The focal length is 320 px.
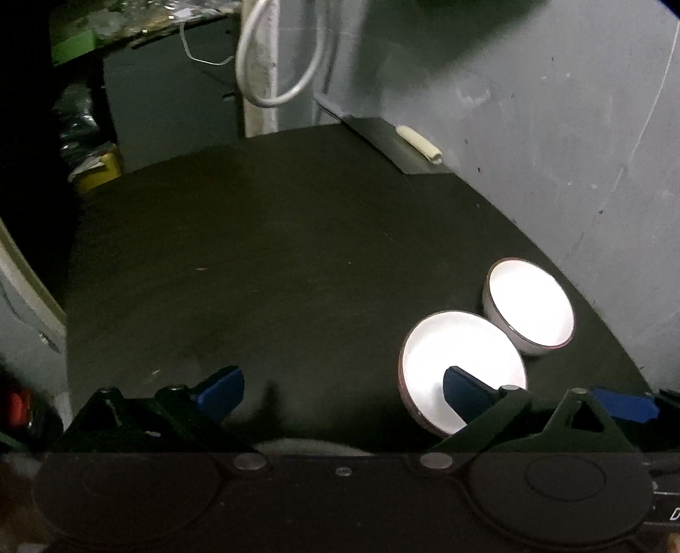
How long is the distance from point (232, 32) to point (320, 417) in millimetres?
1047

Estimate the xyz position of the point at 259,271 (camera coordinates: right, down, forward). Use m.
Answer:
(-0.070, -0.015, 0.252)

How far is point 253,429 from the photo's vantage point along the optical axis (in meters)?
0.175

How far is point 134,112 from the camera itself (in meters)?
0.687

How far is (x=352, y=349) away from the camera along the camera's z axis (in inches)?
8.61

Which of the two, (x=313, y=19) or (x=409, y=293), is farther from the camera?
(x=313, y=19)

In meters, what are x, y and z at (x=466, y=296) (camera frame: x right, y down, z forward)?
(0.106, 0.006, 0.260)

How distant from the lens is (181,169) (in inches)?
13.49

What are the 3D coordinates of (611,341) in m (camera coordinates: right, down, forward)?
(0.285, 0.055, 0.244)

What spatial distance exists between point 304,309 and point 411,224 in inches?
5.79

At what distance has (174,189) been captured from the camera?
31.5 centimetres

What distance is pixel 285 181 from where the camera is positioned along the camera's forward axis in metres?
0.336

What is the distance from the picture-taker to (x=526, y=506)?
0.038 metres

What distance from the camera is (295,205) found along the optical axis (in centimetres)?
31.0

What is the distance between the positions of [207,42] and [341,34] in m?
0.517

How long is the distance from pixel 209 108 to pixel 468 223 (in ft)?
3.006

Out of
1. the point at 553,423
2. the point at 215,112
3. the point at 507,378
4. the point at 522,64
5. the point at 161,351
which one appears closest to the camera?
the point at 553,423

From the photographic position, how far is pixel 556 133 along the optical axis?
0.245 metres

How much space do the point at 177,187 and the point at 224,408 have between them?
0.295m

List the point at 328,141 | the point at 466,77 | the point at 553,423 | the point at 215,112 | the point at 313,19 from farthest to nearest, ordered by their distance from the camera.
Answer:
the point at 215,112
the point at 313,19
the point at 328,141
the point at 466,77
the point at 553,423

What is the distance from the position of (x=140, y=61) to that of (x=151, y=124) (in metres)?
0.223

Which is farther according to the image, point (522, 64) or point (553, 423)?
point (522, 64)

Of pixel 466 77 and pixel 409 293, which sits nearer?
pixel 409 293
